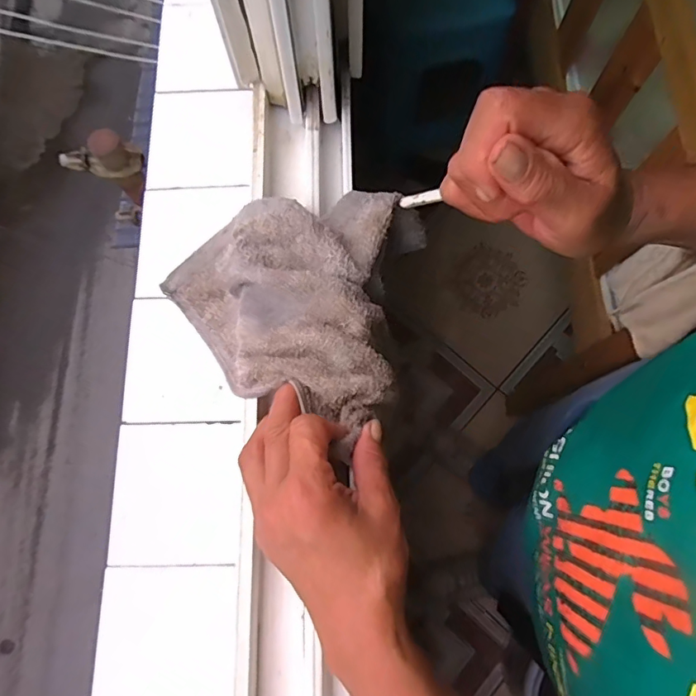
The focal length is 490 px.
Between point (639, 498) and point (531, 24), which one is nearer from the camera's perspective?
point (639, 498)

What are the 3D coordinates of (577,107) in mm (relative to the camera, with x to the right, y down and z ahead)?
(100, -104, 215)

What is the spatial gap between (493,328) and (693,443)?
108.5 cm

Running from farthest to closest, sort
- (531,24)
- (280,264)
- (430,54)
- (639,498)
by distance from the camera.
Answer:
(430,54) → (531,24) → (280,264) → (639,498)

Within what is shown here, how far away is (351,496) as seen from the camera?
0.941 feet

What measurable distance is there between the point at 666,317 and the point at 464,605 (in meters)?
0.847

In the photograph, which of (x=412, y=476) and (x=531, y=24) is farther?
(x=412, y=476)

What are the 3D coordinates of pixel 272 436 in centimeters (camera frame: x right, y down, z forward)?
(-4.6, 5.4, 29.8)

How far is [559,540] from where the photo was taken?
0.336 metres

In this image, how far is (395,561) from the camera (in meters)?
0.268

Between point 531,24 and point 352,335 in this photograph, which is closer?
point 352,335

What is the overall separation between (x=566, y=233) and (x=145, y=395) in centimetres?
30.8

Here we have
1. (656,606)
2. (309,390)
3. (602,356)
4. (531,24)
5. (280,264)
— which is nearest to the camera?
(656,606)

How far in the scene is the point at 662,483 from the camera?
0.786ft

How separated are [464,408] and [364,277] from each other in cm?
100.6

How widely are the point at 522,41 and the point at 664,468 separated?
110.6 cm

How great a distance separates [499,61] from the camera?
1105 millimetres

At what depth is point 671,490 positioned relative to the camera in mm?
235

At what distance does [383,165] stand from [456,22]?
0.345m

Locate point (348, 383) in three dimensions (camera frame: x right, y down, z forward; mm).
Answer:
(0, 23, 328)

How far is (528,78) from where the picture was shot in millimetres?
1118

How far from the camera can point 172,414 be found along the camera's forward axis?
0.371m

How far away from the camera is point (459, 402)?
128.7cm
